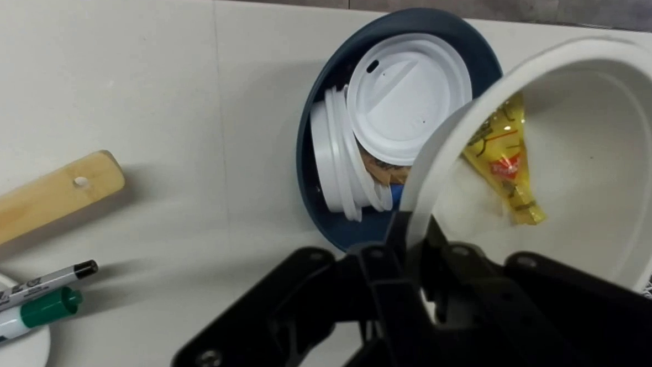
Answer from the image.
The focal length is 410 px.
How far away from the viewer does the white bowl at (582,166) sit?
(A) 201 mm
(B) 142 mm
(A)

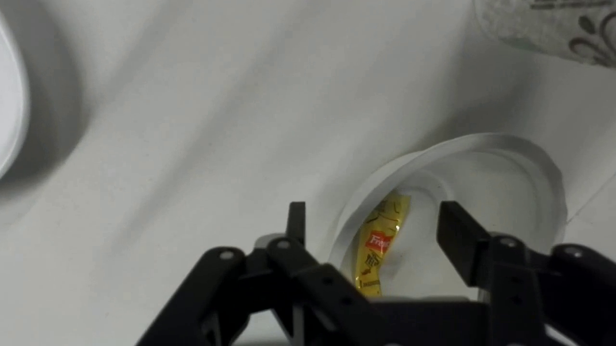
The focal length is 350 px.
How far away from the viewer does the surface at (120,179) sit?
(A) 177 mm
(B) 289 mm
(A)

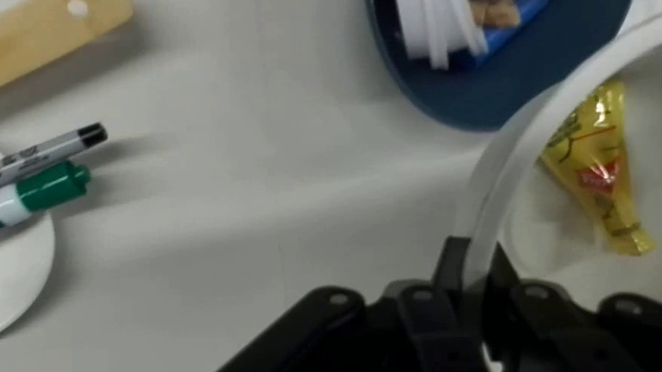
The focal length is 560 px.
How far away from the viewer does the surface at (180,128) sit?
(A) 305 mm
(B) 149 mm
(A)

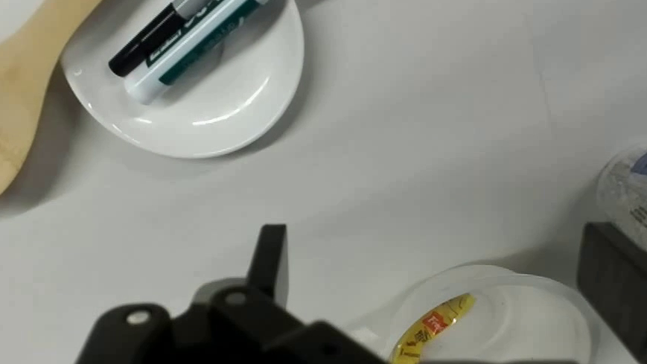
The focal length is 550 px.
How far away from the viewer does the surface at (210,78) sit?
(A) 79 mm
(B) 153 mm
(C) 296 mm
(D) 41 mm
(C)

